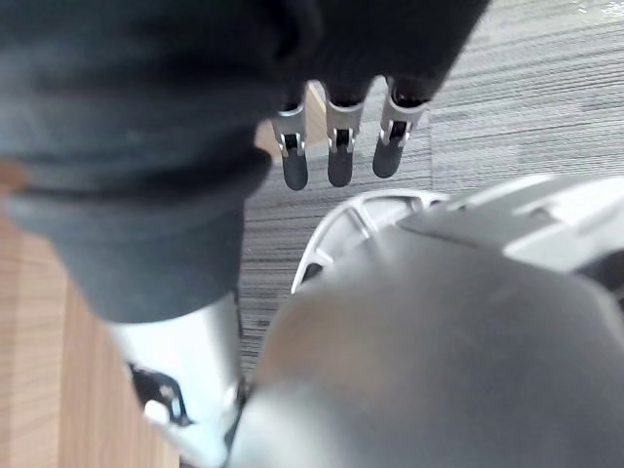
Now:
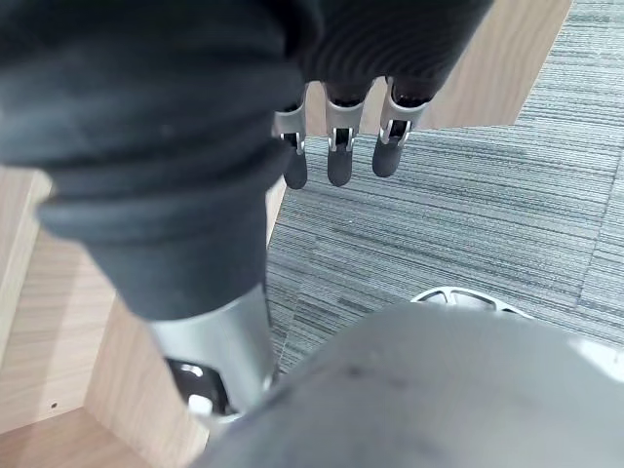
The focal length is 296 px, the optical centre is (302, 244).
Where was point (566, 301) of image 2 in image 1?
hidden
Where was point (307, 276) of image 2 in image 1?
hidden
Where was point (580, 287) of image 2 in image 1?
hidden
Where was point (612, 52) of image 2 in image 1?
hidden
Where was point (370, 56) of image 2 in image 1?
on the gripper
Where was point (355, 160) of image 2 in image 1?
hidden
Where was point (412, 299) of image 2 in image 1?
hidden
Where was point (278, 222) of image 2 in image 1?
hidden
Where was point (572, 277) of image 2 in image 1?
hidden
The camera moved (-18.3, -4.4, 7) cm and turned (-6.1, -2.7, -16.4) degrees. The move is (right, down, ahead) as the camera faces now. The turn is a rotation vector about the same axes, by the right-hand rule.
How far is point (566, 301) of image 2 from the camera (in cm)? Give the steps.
In image 1: hidden, so can't triangulate
Depth by eye ≈ 47.8 cm
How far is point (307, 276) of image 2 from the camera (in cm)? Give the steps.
In image 1: hidden, so can't triangulate
Depth by eye ≈ 65.9 cm
